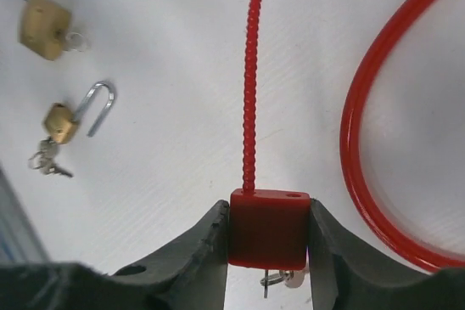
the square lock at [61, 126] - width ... 0.03 m
